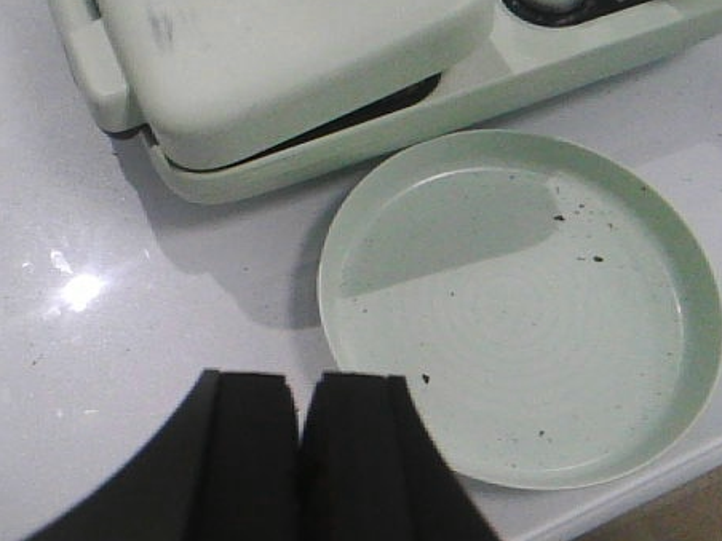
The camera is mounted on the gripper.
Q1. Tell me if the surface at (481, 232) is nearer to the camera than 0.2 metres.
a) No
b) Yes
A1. a

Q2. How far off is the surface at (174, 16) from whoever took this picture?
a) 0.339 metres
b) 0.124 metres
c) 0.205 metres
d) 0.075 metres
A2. a

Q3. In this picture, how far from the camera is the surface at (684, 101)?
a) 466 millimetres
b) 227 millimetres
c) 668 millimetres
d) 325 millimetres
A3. a

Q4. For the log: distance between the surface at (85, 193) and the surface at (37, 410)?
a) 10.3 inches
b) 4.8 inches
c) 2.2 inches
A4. b

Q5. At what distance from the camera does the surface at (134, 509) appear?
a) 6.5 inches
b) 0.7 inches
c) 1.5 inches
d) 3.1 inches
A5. d

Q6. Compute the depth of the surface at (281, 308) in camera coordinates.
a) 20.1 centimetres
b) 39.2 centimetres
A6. b

